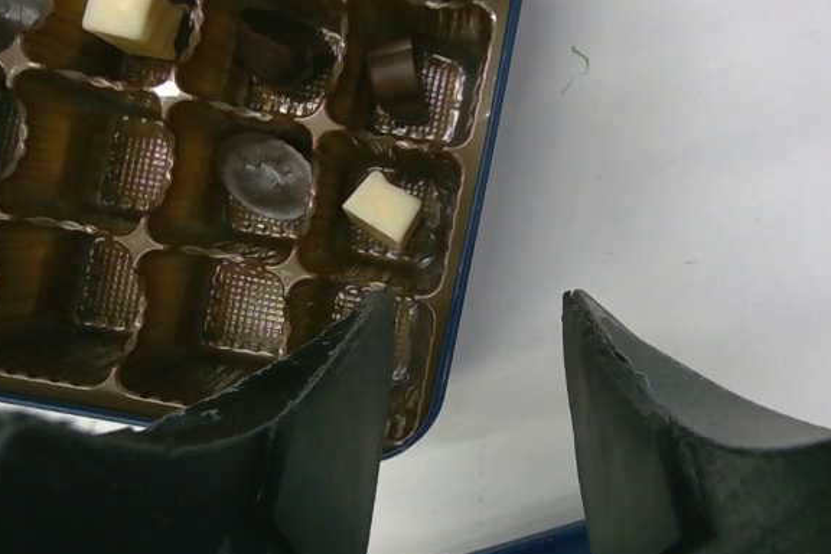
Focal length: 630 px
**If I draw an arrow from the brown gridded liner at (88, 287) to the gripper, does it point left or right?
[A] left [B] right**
[B] right

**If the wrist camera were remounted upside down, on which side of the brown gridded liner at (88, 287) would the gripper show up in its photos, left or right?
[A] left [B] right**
[A] left

